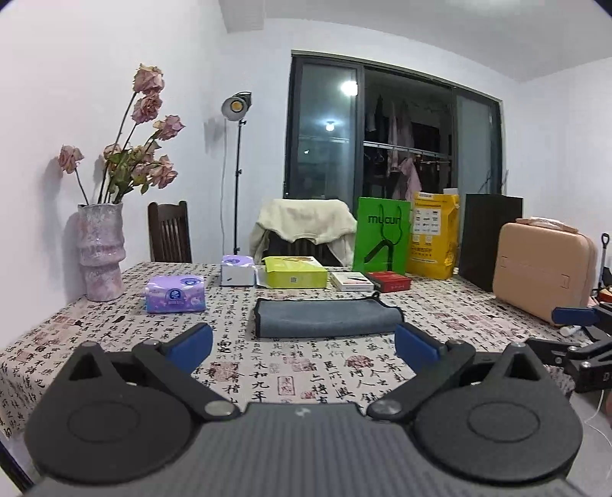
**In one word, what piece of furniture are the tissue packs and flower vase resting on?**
Table

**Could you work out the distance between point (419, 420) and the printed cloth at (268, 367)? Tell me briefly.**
About 0.39 m.

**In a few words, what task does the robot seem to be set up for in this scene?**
Possibly handling the folded dark fabric

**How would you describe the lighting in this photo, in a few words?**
Bright, even indoor lighting

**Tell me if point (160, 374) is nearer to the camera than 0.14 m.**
yes

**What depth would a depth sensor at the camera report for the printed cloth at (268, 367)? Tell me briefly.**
Roughly 0.41 m.

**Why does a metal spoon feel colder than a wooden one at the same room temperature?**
Metal conducts heat away from your hand faster than wood does.

